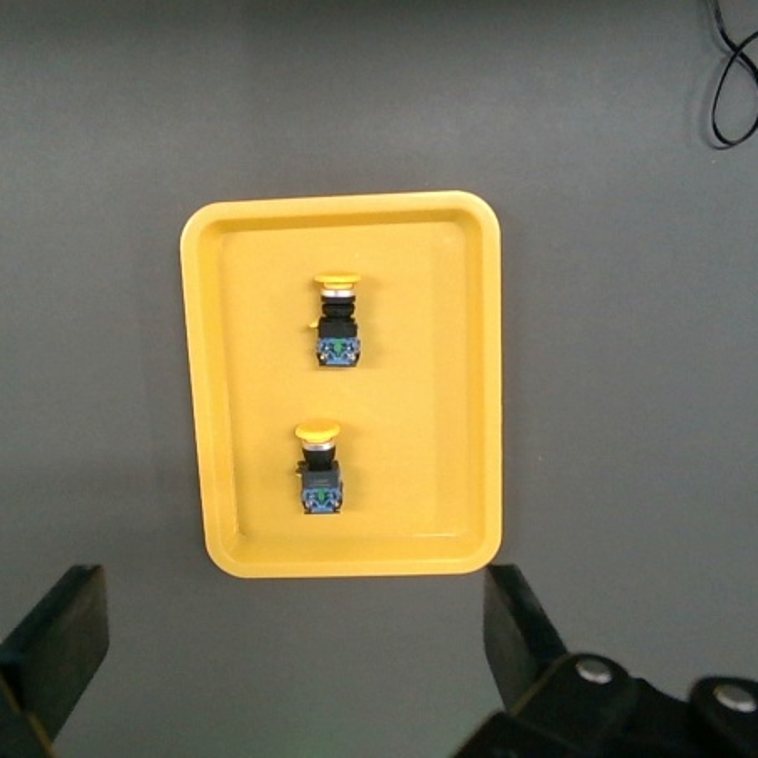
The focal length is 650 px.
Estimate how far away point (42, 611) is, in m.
0.126
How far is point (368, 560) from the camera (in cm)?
58.7
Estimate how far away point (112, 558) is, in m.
0.628
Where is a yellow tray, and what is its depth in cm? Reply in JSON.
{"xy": [418, 408], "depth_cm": 58.1}
